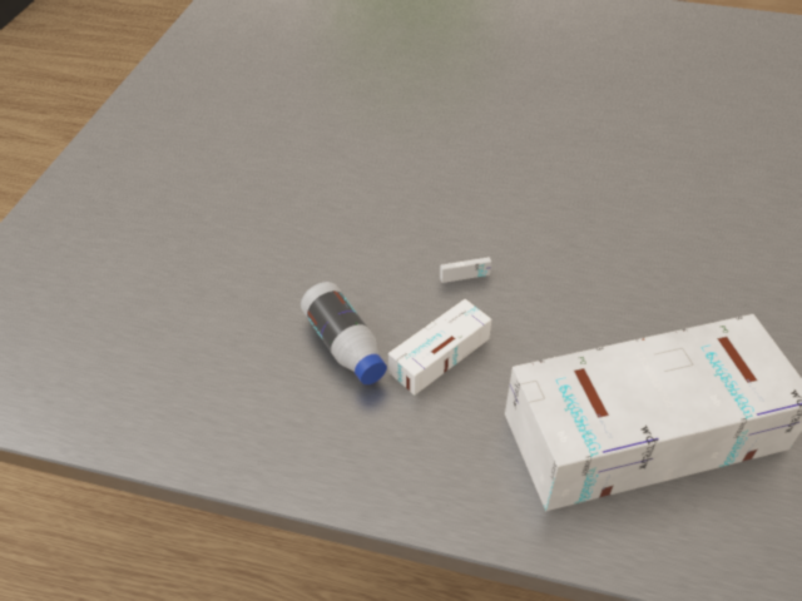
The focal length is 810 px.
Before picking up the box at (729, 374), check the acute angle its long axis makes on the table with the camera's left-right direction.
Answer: 15°
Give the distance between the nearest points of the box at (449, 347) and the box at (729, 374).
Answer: 8 cm
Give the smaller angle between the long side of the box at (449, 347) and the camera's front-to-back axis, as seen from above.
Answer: 48°
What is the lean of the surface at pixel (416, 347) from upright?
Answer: 90°
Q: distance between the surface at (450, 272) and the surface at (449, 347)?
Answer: 12 cm
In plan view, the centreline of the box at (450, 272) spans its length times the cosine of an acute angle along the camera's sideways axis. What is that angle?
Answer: 13°
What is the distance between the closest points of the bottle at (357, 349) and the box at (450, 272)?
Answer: 11 cm
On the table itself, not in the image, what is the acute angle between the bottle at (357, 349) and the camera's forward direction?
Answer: 31°
